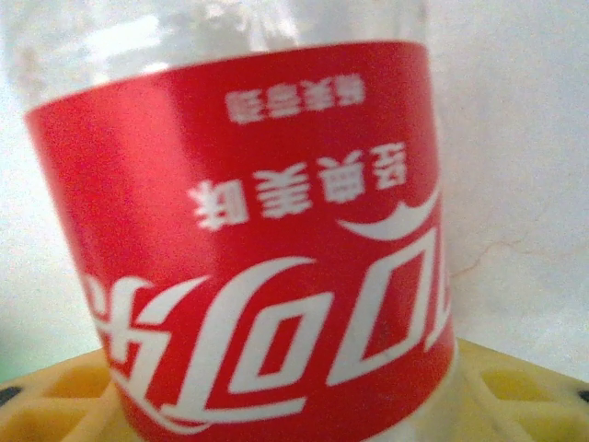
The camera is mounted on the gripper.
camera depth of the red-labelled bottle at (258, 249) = 0.04 m
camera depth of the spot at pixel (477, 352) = 0.08 m
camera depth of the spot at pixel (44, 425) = 0.06 m
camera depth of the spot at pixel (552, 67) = 0.08 m
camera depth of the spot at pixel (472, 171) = 0.09 m
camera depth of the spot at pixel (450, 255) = 0.10 m
